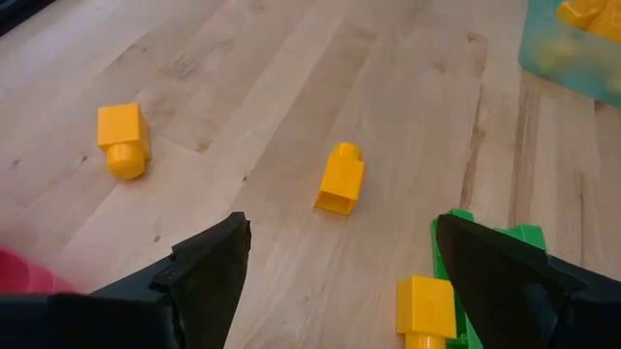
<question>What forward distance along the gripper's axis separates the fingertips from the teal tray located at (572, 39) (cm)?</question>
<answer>30.6 cm</answer>
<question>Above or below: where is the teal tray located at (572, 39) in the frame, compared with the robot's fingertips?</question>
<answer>above</answer>
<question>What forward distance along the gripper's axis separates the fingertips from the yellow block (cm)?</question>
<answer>14.8 cm</answer>
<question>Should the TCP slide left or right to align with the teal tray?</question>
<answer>right</answer>
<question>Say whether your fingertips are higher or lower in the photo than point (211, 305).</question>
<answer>higher</answer>
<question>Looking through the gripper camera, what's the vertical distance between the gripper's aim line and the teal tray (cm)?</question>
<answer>up by 8.4 cm</answer>
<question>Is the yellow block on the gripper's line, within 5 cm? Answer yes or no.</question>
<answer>yes</answer>
